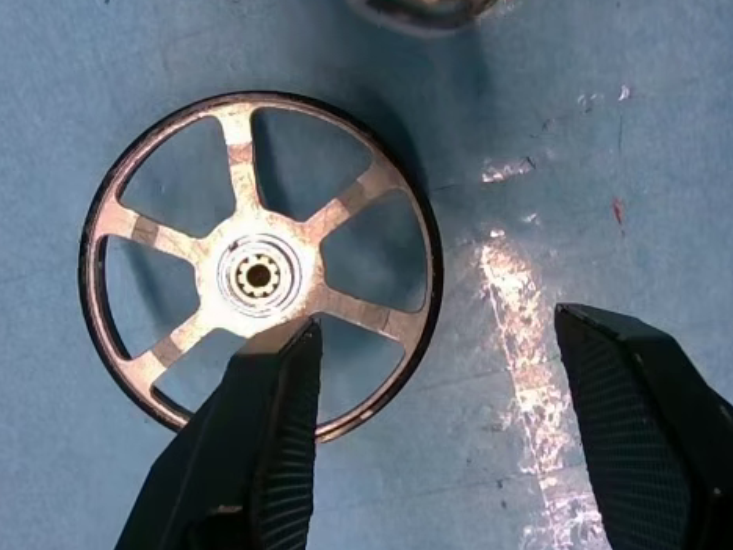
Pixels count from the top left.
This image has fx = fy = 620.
Find the depth of the spot at (111, 182). 15.2 centimeters
Looking at this photo, what's the depth of the rotor located at (259, 278)? 15.1 centimeters
Which one is closer up, the spot at (414, 295) or the spot at (314, 232)? the spot at (314, 232)
